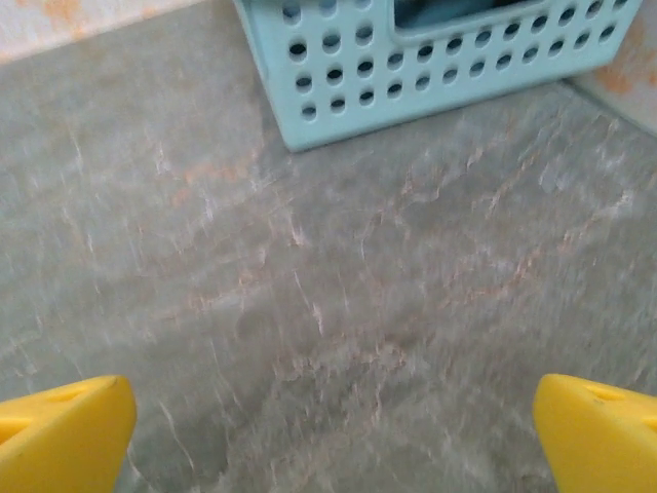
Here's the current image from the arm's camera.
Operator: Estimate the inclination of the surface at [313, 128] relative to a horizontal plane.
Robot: 87 deg
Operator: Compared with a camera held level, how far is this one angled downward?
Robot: 51 deg
